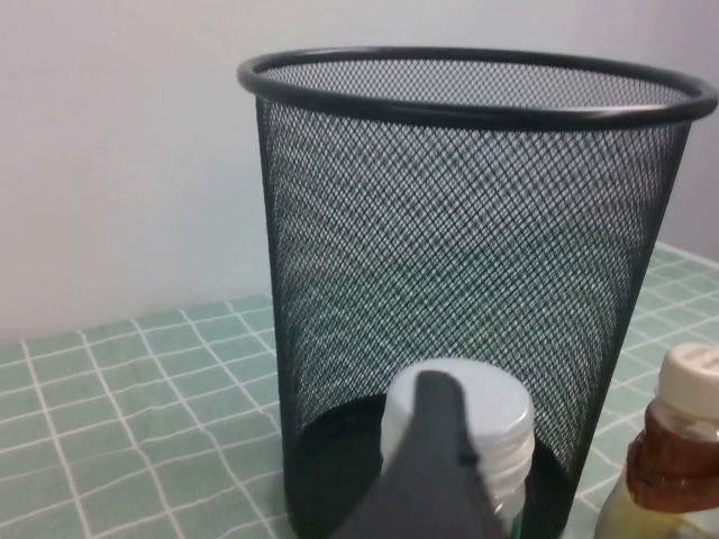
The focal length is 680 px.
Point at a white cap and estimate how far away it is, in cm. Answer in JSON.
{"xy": [690, 367], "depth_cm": 27.0}
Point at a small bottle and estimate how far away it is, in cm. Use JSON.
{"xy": [665, 494], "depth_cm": 28.3}
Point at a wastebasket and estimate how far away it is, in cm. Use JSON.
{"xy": [465, 201], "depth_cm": 27.6}
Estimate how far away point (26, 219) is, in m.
0.562
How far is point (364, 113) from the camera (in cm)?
26.0
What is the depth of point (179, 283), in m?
0.654
